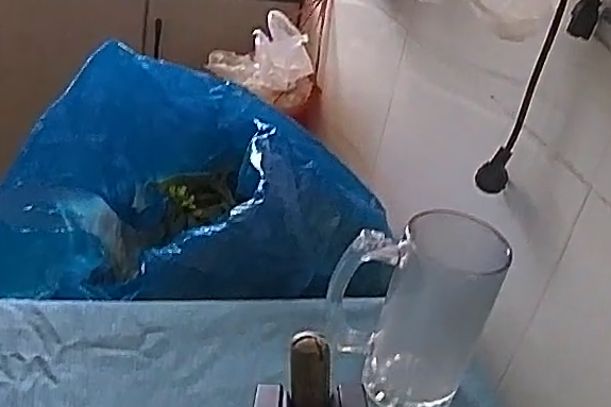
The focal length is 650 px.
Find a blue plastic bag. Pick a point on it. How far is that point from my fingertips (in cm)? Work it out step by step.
Where the fingertips would meet: pixel (310, 405), depth ≈ 13.1 cm
Blue plastic bag: pixel (78, 217), depth ≈ 72.5 cm
Forward = object depth - fingertip depth = 72.5 - 13.1 = 59.4 cm
Right of the fingertips ≈ -27.1 cm
Down from the fingertips ≈ -5.6 cm
Total distance = √(forward² + right² + down²) = √(59.4² + (-27.1)² + (-5.6)²) = 65.5 cm
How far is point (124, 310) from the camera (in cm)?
54.4
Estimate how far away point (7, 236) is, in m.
0.66
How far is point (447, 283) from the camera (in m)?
0.44
